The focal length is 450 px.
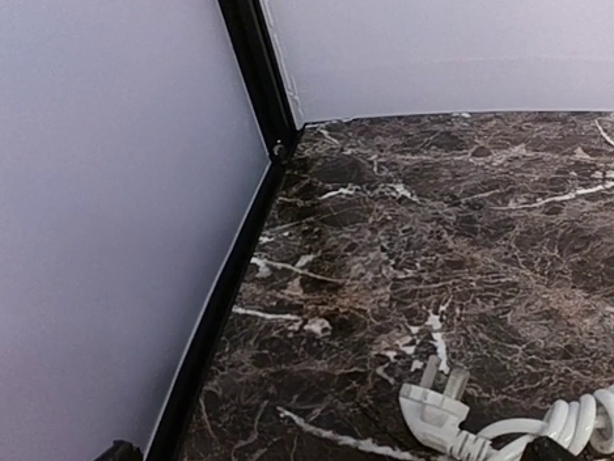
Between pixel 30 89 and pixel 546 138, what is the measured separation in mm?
377

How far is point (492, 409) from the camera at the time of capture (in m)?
0.196

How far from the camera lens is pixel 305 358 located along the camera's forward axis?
24.8 cm

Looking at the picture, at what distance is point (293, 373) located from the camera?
0.242m

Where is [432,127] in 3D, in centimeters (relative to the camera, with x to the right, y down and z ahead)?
(11.4, -9.4, 39.1)

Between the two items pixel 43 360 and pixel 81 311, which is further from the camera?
pixel 81 311

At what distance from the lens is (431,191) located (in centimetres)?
32.7

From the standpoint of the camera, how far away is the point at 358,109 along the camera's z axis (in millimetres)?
462

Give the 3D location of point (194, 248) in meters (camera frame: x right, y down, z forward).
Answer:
(-0.088, 0.014, 0.343)

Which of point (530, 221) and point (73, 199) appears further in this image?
point (530, 221)

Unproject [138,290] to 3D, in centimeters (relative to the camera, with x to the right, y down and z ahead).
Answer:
(-11.0, 3.8, 27.6)

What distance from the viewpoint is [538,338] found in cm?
21.6

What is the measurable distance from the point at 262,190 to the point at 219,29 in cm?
16.8

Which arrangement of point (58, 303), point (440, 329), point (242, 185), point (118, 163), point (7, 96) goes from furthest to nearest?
point (242, 185)
point (118, 163)
point (440, 329)
point (58, 303)
point (7, 96)

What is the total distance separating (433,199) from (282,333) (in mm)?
147

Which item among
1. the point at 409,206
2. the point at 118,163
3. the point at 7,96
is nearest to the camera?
the point at 7,96

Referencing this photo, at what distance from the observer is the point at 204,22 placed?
0.366m

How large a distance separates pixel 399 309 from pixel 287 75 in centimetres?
29.8

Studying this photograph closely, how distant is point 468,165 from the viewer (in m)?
0.338

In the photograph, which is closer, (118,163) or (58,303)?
(58,303)

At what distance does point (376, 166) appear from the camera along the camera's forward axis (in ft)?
1.197

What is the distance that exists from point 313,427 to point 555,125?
1.066 feet

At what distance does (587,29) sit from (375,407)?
0.379 m
